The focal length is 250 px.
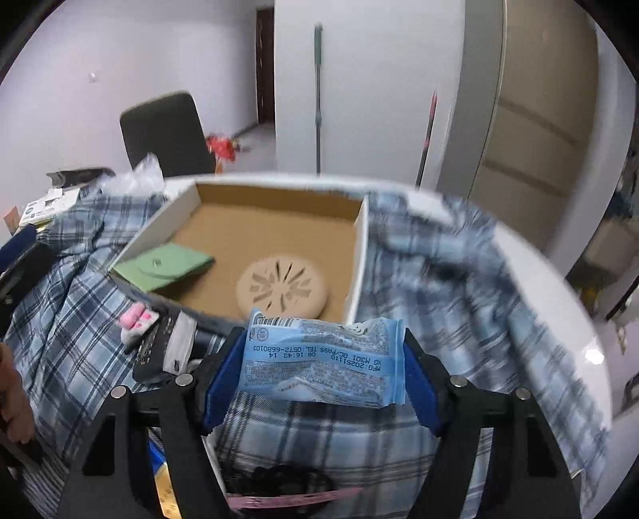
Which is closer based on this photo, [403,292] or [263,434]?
[263,434]

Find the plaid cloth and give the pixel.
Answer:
(80, 304)

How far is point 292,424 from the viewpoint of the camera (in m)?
0.15

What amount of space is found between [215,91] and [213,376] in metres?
3.26

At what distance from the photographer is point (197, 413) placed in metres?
0.06

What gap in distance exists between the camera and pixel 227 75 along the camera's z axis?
230.6 cm

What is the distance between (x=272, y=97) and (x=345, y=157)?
301.5 cm

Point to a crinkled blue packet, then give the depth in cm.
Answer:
(324,359), 9.5 cm

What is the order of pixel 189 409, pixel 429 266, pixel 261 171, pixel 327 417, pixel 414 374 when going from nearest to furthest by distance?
pixel 189 409 < pixel 414 374 < pixel 327 417 < pixel 429 266 < pixel 261 171

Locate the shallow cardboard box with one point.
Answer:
(360, 259)

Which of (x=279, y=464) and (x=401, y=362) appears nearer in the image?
(x=401, y=362)

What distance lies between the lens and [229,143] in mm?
2140

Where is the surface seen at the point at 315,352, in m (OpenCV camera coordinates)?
(-0.001, 0.035, 0.095)

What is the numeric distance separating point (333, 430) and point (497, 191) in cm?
100.3

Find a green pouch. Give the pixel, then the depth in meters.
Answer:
[164,265], 0.206 meters

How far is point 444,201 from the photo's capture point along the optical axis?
380mm

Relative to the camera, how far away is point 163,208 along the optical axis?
0.26 meters

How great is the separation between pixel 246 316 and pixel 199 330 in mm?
48

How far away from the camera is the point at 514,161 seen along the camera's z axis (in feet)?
2.07

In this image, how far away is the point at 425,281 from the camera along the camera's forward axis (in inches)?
9.56

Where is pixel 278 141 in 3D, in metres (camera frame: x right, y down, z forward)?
(-0.230, -0.718, 1.268)
